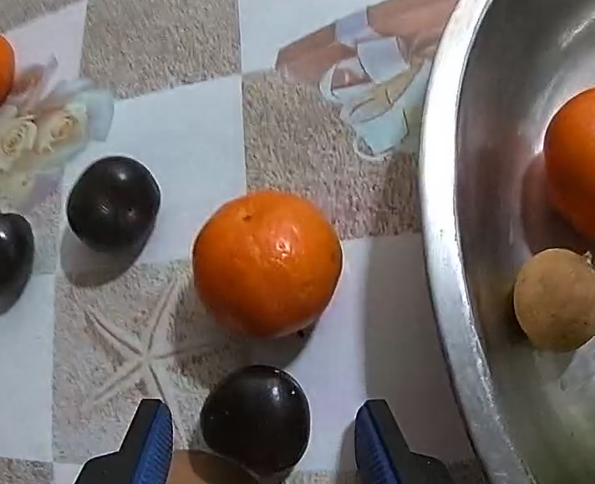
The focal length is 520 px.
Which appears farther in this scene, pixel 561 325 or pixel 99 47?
pixel 99 47

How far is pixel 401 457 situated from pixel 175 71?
0.144 meters

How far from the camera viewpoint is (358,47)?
0.159 metres

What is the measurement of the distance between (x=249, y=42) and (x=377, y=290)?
0.096 metres

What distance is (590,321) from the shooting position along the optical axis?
10.5 centimetres

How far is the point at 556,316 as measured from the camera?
10.6cm

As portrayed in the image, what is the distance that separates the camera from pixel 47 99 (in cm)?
18.0

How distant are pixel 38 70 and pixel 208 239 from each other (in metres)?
0.131

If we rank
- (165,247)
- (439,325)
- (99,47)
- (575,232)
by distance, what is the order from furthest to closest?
(99,47) > (165,247) > (575,232) > (439,325)

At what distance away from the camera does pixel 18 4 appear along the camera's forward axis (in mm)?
204

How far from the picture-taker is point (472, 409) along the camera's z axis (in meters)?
0.093

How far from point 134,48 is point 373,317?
0.131 meters

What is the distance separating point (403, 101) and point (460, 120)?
0.136 feet

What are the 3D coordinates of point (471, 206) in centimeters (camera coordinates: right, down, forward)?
(4.1, -0.9, 11.5)

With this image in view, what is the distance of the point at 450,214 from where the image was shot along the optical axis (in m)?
0.105

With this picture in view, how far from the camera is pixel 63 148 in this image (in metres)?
0.170

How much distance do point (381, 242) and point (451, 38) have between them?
5.8 cm

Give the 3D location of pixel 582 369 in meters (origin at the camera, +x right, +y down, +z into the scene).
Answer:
(0.077, 0.032, 0.119)

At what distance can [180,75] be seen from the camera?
17.0 centimetres

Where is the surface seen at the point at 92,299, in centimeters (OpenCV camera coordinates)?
(-6.4, 1.8, 15.1)

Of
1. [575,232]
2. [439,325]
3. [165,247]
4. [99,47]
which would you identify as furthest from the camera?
[99,47]

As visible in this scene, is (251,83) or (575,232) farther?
(251,83)

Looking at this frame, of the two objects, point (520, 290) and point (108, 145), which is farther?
point (108, 145)
